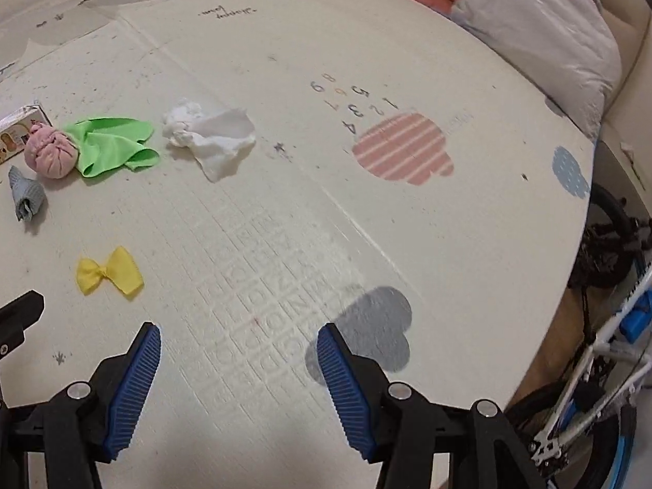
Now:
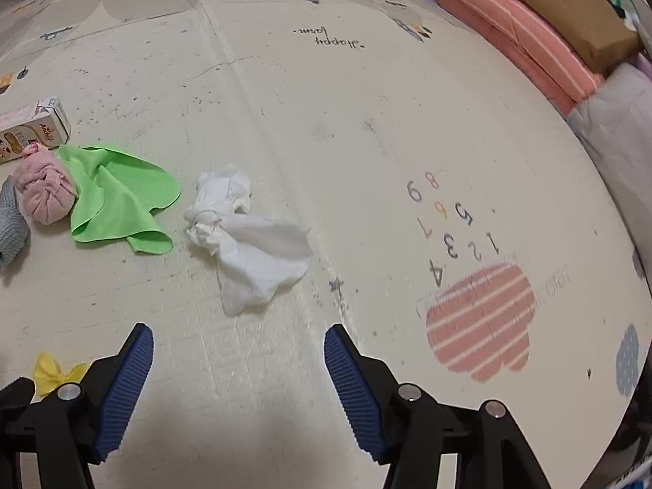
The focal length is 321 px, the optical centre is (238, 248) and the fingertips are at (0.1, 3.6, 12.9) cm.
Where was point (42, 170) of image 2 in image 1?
[50, 135]
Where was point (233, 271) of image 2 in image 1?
[206, 149]
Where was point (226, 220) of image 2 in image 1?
[191, 124]
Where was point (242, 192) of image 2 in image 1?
[197, 109]
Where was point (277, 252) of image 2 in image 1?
[231, 134]
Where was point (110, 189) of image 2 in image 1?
[102, 140]
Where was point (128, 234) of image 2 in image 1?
[126, 160]
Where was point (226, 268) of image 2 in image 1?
[201, 151]
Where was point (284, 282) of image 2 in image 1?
[243, 144]
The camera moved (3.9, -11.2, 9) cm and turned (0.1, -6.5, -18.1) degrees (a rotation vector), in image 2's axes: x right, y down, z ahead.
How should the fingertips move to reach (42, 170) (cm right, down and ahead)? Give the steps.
Match in image 1: (50, 135)
Lens distortion: large, but it has little effect on this depth
With the camera's turn undone = (50, 135) rotated by (-0.1, 6.5, 18.1) degrees = (137, 97)
Disparity in x = 137 - 42 = 95 px
Pixels from centre = 137 - 238 = -101 px
Depth = (focal length * move right - pixels from centre * move ahead) / disparity = (321 * 3.9 - (-101) * 9) / 95 = (1251.9 - (-909)) / 95 = 2160.9 / 95 = 22.7 cm
Right of the camera ≈ -16.5 cm
Down from the camera ≈ -6.6 cm
Offset = (right, down, depth) - fingertips = (-16.5, -6.6, 22.7) - (0.1, 3.6, 12.9) = (-16.6, -10.2, 9.8) cm
Is that point where the fingertips would close? no
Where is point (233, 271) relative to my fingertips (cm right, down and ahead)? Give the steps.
Match in image 1: (206, 149)
Lens distortion: small
With the camera's turn undone = (206, 149) rotated by (-0.1, 6.5, 18.1) degrees = (274, 150)
Disparity in y = 150 - 271 = -121 px
Pixels from centre = 150 - 248 = -98 px
Depth = (focal length * move down - pixels from centre * move ahead) / disparity = (321 * (-11.2) - (-98) * 9) / (-121) = (-3595.2 - (-882)) / (-121) = -2713.2 / (-121) = 22.4 cm
Right of the camera = (x - centre x) * depth / focal length = (233 - 238) * 22.4 / 321 = -0.3 cm
Down from the camera = (y - centre y) * depth / focal length = (271 - 248) * 22.4 / 321 = 1.6 cm
Offset = (right, down, depth) - fingertips = (-0.3, 1.6, 22.4) - (0.1, 3.6, 12.9) = (-0.4, -2.0, 9.5) cm
Is that point where the fingertips would close? no
